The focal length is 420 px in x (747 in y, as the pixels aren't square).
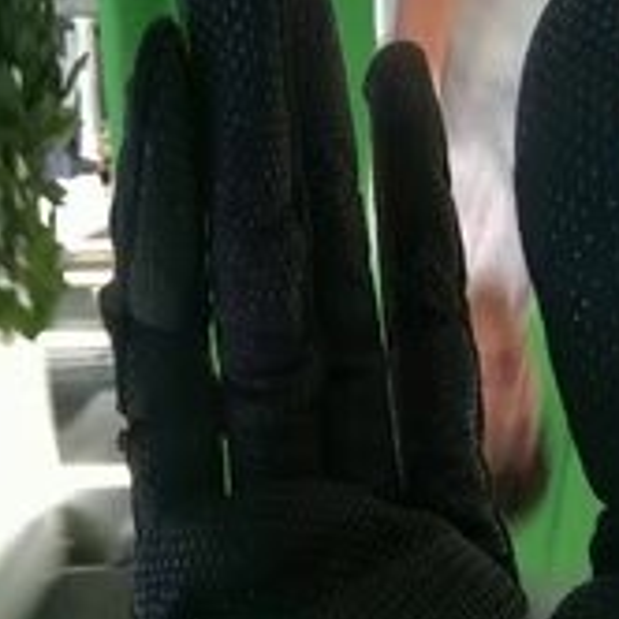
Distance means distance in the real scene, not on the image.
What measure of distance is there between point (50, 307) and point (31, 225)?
0.308 m

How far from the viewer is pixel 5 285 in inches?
103.53

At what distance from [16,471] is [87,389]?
0.894 m

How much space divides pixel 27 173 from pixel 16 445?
1.122 meters

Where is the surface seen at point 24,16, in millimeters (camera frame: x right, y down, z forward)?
(-1669, -966, 2449)

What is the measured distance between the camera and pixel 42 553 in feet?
10.893

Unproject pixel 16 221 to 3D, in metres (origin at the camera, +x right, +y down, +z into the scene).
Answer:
(-1.804, -0.306, 2.605)

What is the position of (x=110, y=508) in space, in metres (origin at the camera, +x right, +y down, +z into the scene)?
(-1.773, 0.996, 3.793)

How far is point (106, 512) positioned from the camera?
3.782m

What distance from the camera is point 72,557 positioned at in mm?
3702

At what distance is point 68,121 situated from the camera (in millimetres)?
2651

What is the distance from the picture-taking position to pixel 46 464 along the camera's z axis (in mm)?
3323

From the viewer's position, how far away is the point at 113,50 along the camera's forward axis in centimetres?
127.7

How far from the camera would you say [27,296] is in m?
2.677

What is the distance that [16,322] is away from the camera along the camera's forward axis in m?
2.647

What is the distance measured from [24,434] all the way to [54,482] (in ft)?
1.483
